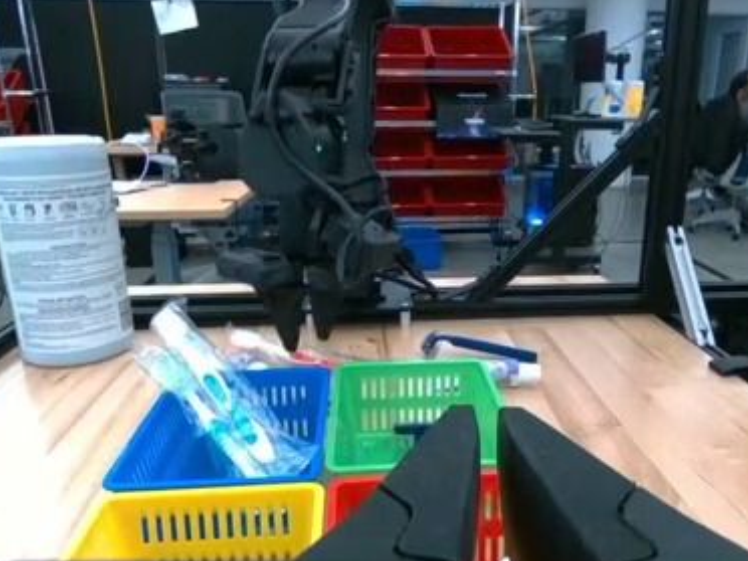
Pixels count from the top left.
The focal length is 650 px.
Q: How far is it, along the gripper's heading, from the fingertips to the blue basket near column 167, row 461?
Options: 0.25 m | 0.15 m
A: 0.25 m
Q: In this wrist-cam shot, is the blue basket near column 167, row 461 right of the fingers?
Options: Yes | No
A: No
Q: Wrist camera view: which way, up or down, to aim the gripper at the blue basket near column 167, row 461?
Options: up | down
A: down
